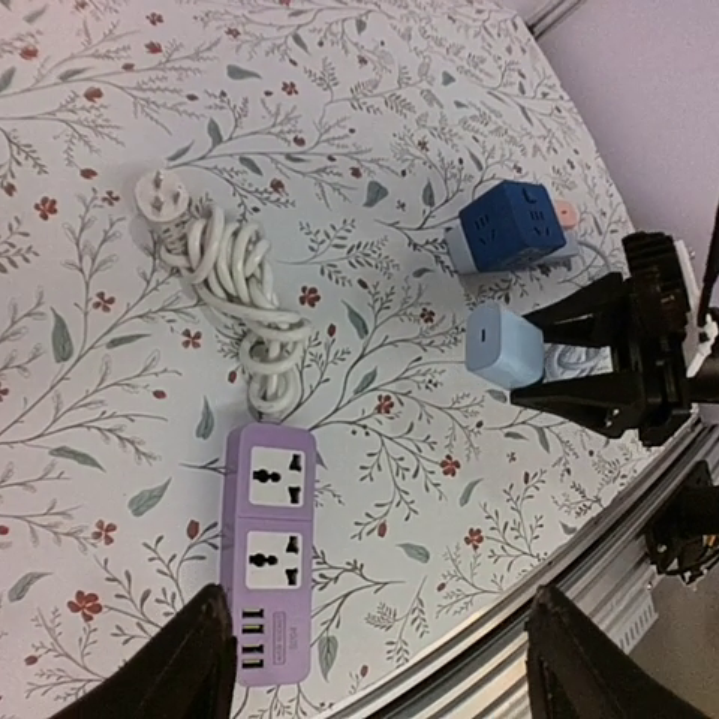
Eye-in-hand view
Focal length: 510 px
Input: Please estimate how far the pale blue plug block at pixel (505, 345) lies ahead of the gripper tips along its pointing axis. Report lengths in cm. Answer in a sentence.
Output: In the pointing direction, the distance still to close between the jaws and the pale blue plug block at pixel (505, 345) is 18.8 centimeters.
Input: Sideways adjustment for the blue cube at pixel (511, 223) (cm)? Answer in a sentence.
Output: For the fingers to line up with the blue cube at pixel (511, 223), the hand should shift 10.2 centimeters to the right.
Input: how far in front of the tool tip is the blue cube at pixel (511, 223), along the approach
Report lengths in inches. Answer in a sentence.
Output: Measured along the approach axis, the fingertips are short of the blue cube at pixel (511, 223) by 12.9 inches.
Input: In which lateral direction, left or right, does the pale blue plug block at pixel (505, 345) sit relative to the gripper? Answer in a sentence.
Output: Aligning the TCP with the pale blue plug block at pixel (505, 345) requires a shift to the right.
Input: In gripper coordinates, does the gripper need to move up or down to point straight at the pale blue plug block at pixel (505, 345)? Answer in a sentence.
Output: In the gripper's own frame, the vertical direction toward the pale blue plug block at pixel (505, 345) is down.
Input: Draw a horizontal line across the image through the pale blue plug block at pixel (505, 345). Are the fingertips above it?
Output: No.
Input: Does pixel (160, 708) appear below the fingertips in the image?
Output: Yes.
